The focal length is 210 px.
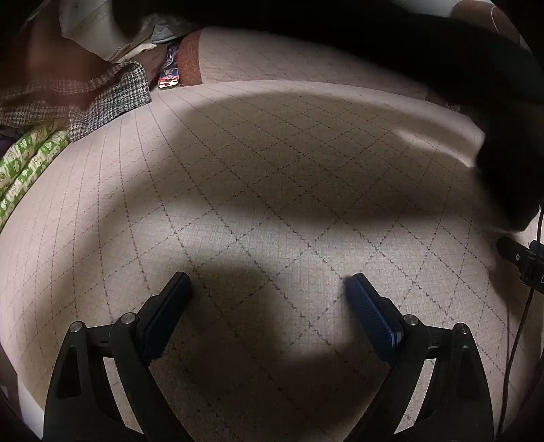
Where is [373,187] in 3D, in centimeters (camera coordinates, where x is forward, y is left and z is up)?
(15.9, -8.7, 3.1)

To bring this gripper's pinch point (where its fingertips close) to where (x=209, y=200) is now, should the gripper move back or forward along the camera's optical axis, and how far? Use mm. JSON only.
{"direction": "forward", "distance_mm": 24}

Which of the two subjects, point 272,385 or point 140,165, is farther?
point 140,165

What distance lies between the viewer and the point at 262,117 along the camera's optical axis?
0.805ft

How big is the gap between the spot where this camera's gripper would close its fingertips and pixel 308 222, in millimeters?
45

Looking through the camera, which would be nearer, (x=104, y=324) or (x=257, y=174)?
(x=104, y=324)

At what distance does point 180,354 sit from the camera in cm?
8.7

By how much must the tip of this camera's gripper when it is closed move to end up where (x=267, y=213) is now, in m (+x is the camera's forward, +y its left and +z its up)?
(0.014, 0.001, 0.042)

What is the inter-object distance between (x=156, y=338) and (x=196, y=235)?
79 mm

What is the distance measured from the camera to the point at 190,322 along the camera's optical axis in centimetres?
9.8

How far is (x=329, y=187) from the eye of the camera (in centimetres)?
15.9

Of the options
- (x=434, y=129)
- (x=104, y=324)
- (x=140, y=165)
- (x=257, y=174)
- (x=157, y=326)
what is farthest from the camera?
(x=434, y=129)

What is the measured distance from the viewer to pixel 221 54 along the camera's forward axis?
1.302 ft

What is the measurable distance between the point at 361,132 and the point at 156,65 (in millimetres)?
567

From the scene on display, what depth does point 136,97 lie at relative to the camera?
37.8 cm

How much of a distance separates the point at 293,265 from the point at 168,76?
2.089 ft

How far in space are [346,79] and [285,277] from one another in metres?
0.505

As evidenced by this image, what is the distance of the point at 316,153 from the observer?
0.621ft

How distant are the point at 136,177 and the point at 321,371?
22.4 centimetres

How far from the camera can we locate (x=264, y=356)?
3.46 inches

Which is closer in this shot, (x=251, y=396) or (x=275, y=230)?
(x=251, y=396)

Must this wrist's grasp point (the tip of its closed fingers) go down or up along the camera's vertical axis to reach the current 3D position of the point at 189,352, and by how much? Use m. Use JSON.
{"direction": "down", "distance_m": 0.032}

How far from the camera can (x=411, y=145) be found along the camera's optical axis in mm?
203

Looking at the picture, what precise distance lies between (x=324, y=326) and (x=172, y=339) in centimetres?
8.1

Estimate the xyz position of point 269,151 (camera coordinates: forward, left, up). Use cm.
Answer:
(19.3, 0.0, 7.0)

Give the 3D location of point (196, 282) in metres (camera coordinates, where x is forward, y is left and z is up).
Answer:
(0.114, 0.043, -0.034)

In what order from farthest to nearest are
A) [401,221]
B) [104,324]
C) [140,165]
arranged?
[140,165] > [401,221] > [104,324]
